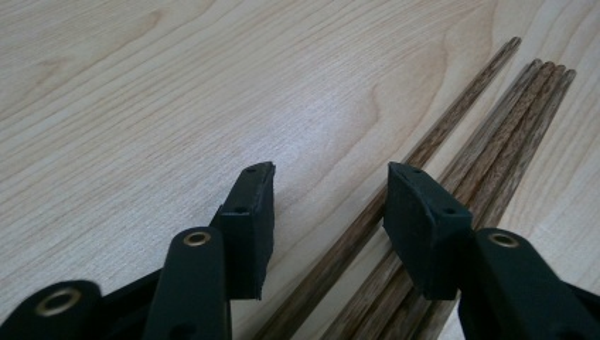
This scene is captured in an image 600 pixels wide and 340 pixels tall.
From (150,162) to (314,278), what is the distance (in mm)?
73

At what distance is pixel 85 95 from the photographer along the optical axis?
0.123m

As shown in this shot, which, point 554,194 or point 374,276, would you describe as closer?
point 374,276

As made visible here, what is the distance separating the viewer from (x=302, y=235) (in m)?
0.108

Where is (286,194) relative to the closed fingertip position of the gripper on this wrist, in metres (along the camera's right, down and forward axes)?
(-0.015, 0.002, 0.000)

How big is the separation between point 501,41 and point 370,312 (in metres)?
0.151

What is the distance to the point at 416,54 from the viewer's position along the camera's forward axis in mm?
148

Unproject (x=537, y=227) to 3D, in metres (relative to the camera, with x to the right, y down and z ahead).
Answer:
(0.091, 0.022, 0.117)

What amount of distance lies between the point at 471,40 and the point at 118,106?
16.9 cm

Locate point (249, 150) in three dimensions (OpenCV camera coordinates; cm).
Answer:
(-2.0, -0.8, 12.0)

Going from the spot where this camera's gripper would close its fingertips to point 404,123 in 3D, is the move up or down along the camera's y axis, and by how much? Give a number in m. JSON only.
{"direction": "up", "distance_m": 0.027}

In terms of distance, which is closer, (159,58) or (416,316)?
(416,316)

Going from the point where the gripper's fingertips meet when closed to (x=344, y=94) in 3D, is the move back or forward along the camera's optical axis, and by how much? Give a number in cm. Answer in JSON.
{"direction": "forward", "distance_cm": 2.1}

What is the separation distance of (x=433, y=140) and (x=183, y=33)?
0.400 ft

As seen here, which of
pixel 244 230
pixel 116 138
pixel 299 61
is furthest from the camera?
pixel 299 61

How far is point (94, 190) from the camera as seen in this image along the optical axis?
0.354 ft

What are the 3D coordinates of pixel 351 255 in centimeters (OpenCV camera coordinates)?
(1.8, 2.9, 10.6)

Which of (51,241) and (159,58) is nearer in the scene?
(51,241)

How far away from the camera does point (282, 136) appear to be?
123 mm

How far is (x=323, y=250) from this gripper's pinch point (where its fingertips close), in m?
0.021

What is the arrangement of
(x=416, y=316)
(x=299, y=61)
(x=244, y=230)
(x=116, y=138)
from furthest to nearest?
(x=299, y=61)
(x=116, y=138)
(x=416, y=316)
(x=244, y=230)

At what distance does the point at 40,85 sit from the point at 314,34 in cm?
11.9

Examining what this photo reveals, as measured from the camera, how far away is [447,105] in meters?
0.137

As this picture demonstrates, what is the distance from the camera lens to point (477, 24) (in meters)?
0.161

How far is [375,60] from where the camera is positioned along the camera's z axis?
144 mm

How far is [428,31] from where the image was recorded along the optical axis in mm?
155

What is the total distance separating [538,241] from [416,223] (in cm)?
7.3
